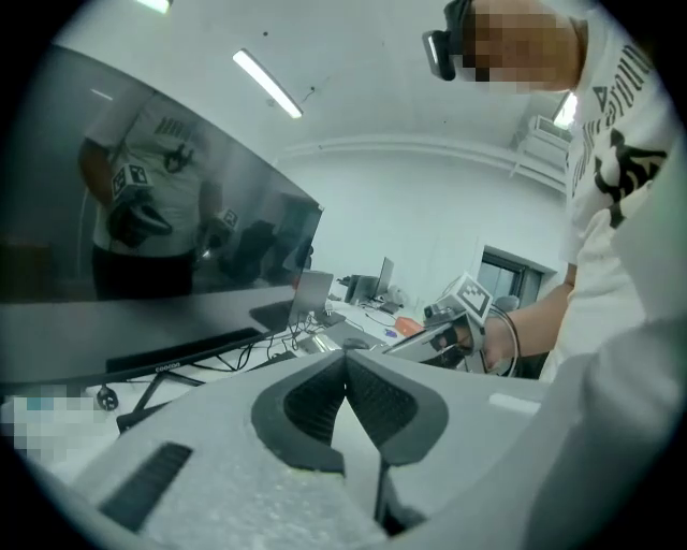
camera-to-surface at (485, 352) distance:
0.6 feet
the surface at (351, 165) or the surface at (403, 168) farther away:
The surface at (351, 165)
which nearer the surface at (334, 246) or the surface at (353, 309):
The surface at (353, 309)
